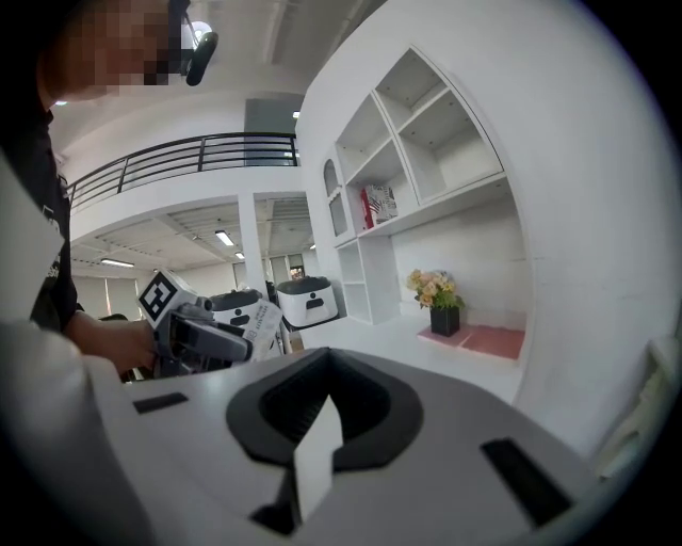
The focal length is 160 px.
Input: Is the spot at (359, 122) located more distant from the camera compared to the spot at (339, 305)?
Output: No.
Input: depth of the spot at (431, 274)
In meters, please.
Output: 0.532 metres.
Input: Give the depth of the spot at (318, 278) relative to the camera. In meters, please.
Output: 1.543 metres.
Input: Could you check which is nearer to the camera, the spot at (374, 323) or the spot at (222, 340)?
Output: The spot at (222, 340).
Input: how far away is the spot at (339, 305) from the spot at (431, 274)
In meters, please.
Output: 1.273 metres.
